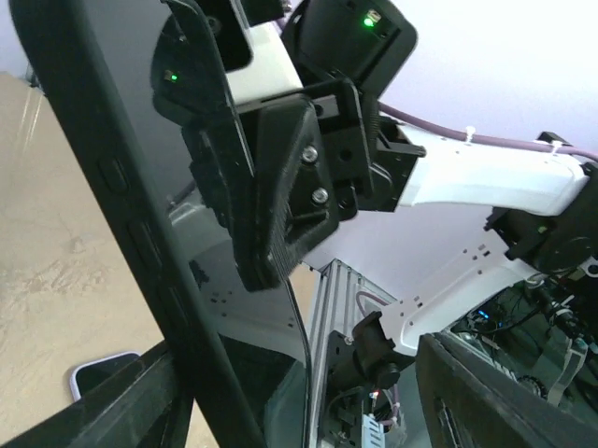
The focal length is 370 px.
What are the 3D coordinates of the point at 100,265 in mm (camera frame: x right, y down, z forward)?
(-271, 55, 491)

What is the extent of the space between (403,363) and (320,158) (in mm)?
421

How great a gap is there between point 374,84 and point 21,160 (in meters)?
0.554

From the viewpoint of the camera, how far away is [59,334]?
15.72 inches

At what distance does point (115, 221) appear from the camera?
0.224ft

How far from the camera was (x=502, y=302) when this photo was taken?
319.6 centimetres

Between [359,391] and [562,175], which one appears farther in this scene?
[359,391]

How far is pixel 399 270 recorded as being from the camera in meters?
0.857

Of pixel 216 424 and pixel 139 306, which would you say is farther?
pixel 139 306

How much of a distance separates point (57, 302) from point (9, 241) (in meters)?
0.102

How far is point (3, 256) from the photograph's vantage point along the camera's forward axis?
1.392 ft

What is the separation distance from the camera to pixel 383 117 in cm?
30.8

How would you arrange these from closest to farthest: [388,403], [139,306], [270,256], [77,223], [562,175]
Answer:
1. [270,256]
2. [562,175]
3. [139,306]
4. [77,223]
5. [388,403]

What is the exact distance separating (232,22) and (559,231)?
14.38 inches

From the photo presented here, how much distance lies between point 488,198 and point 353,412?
1.273ft

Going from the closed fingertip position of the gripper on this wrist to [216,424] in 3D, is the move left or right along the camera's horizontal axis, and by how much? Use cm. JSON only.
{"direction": "left", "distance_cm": 2.2}

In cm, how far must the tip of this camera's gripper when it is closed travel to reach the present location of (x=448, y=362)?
3.5

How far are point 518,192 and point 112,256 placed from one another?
19.86 inches

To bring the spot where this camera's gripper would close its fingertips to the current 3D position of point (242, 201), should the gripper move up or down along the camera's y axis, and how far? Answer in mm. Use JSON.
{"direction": "up", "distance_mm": 42}

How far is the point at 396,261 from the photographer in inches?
33.26

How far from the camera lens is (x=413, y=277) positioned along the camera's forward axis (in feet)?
2.830

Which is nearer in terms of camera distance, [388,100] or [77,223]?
[77,223]

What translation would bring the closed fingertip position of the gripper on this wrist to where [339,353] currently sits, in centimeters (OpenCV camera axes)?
(6.6, 18.7, 53.3)

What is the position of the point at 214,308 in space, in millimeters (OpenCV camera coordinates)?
(-20, 19, 83)

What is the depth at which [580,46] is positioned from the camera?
58.1cm

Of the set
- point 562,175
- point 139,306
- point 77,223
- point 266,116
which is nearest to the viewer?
point 266,116

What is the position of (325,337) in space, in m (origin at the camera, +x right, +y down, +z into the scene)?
(0.045, 0.200, 0.651)
